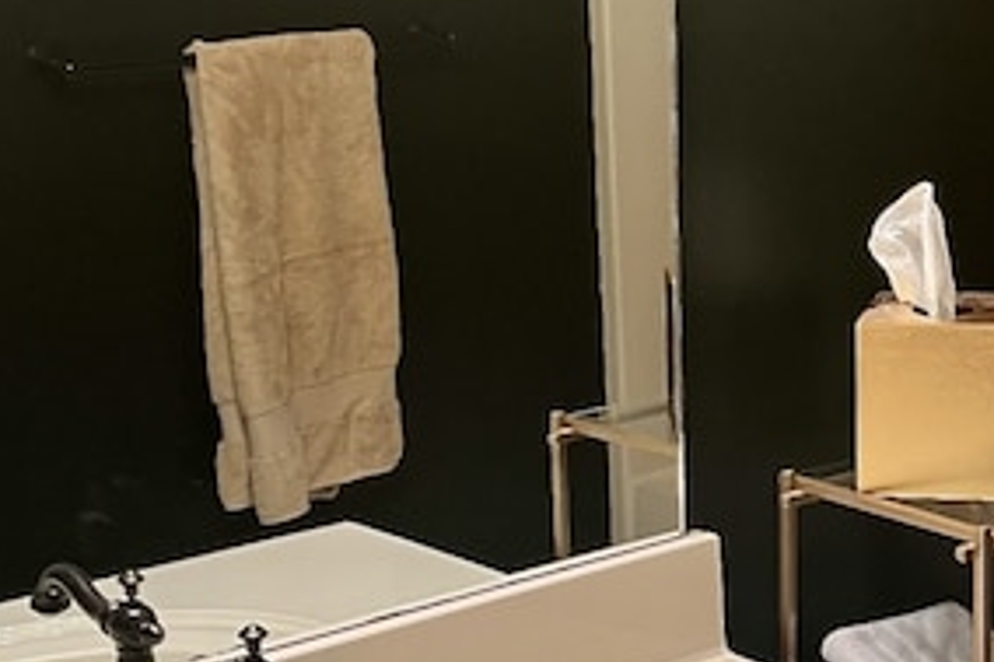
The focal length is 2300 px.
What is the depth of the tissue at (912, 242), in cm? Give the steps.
Edges: (916, 182), (941, 321)
True span ≈ 12.1 cm
Span in the image = √((941 - 916)² + (321 - 182)²) = 141 px
Distance from the camera = focal length · true span / span in the image = 2300 · 12.1 / 141 = 197.4 cm
